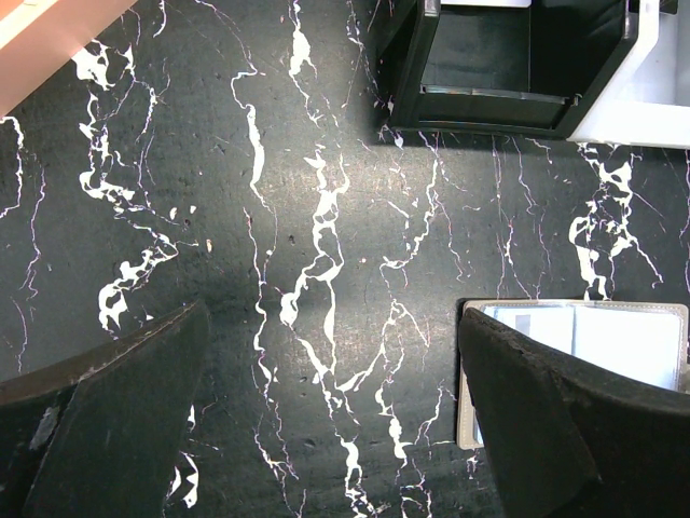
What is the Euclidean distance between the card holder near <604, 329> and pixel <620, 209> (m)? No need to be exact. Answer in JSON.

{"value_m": 0.09}

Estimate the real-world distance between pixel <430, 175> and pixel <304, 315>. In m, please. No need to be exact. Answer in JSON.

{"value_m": 0.13}

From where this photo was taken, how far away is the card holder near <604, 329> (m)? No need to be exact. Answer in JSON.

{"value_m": 0.29}

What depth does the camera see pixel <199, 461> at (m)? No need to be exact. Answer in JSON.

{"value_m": 0.27}

